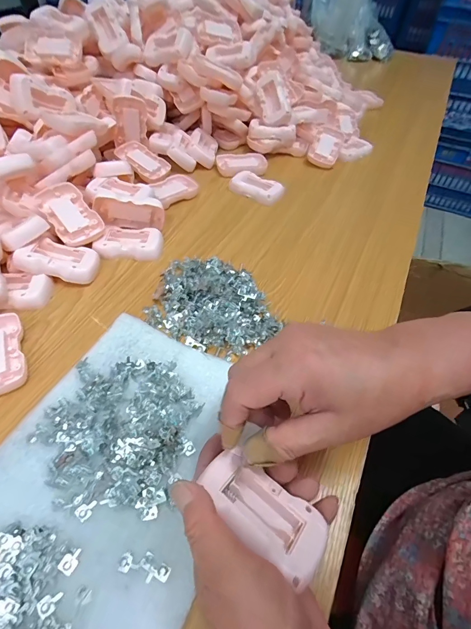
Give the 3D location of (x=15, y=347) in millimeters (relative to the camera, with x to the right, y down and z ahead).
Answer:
(-217, 32, 326)

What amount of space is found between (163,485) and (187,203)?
41.6cm

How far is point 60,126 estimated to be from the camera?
1.439ft

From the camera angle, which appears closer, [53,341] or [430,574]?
[430,574]

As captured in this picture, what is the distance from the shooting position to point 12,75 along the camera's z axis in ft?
1.470

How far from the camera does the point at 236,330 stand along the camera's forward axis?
354mm

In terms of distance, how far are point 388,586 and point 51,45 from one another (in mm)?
841

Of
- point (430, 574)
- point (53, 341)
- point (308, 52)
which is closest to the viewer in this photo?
point (430, 574)

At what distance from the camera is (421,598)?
25.7 centimetres

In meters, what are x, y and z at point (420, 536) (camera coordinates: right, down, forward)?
(0.168, 0.201, 0.300)

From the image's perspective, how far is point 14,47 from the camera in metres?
0.579

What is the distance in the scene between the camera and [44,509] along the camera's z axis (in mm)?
239

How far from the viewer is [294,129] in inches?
24.18

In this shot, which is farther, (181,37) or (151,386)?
(181,37)

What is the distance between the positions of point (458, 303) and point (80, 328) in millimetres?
1010

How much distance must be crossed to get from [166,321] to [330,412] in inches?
8.60

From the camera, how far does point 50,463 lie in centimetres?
25.9

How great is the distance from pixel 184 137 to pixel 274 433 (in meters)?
0.578

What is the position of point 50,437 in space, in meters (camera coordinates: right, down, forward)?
(-0.152, 0.101, 0.272)

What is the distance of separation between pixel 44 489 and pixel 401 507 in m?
0.351

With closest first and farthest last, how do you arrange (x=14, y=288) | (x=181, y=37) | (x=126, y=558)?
(x=126, y=558) < (x=14, y=288) < (x=181, y=37)

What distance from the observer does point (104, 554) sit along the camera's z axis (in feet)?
0.741

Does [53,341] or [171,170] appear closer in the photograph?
[53,341]
